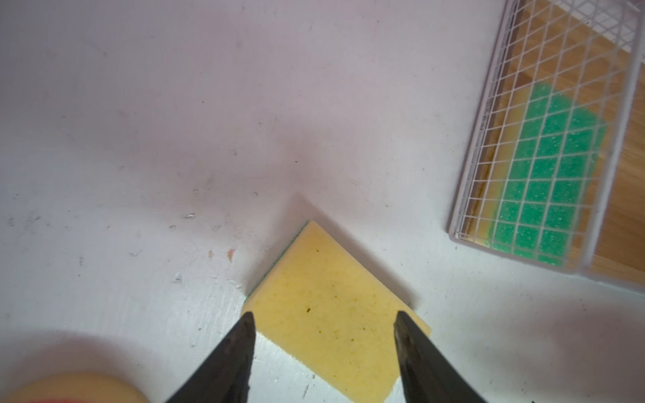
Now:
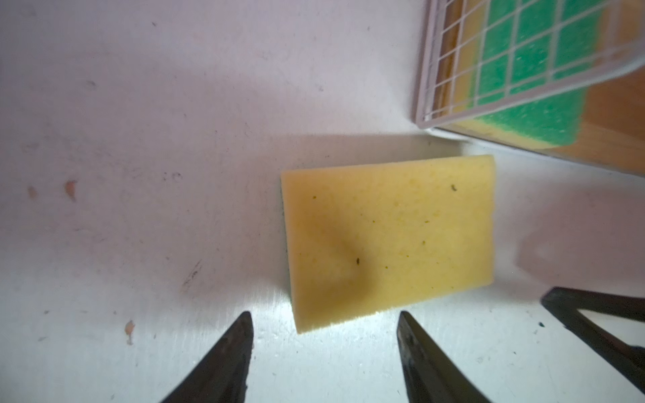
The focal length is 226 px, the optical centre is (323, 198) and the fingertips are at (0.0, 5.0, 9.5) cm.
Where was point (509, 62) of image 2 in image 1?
[515, 231]
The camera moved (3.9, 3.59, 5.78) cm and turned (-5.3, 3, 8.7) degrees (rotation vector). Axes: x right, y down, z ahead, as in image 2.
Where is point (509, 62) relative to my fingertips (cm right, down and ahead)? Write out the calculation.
In image 1: (515, 231)
Lens distortion: small, but non-square pixels can throw off triangulation
Depth ≈ 8.3 cm
Right of the camera ≈ 6.8 cm
Down from the camera ≈ -4.7 cm
Offset = (right, down, depth) − fingertips = (6.8, -4.7, 8.3) − (0.0, 5.0, 9.5) = (6.8, -9.7, -1.2) cm
Would the fingertips close on that exact spot? no
